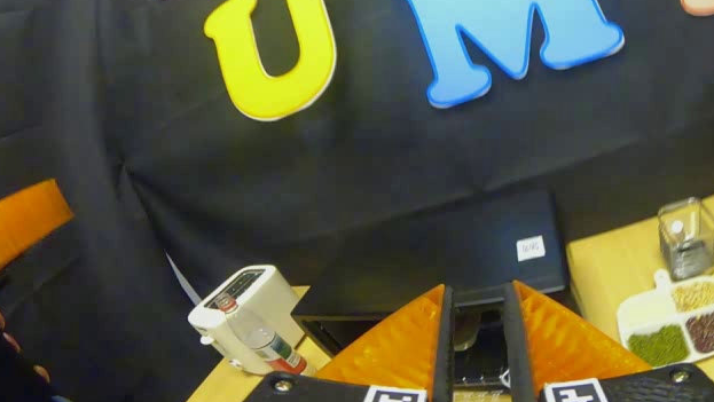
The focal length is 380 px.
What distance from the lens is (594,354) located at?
0.084 metres

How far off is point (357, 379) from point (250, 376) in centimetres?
67.6

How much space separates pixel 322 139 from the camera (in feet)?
2.195

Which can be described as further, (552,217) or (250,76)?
(250,76)

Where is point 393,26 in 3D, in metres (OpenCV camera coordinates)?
(0.046, -0.317, 0.533)

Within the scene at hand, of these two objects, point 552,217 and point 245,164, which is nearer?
point 552,217

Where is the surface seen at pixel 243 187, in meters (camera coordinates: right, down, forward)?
(-0.248, -0.024, 0.774)

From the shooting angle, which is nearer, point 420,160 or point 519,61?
point 519,61

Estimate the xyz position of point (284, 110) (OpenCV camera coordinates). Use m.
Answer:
(-0.142, -0.184, 0.668)

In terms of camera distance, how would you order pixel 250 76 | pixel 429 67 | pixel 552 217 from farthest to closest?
1. pixel 250 76
2. pixel 429 67
3. pixel 552 217

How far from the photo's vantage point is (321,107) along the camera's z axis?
643 mm

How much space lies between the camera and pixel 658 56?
0.381 metres

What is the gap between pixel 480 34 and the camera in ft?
1.586

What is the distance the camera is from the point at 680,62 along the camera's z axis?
1.204 ft

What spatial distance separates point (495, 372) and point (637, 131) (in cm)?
47.0

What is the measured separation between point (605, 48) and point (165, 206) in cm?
97.2

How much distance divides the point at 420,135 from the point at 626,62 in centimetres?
37.0

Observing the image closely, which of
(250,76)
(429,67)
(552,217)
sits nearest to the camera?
(552,217)

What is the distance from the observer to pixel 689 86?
1.237 feet

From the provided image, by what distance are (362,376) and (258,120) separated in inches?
26.35

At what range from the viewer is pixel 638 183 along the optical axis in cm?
48.7

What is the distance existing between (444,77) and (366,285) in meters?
0.374

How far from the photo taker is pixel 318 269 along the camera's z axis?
811 mm
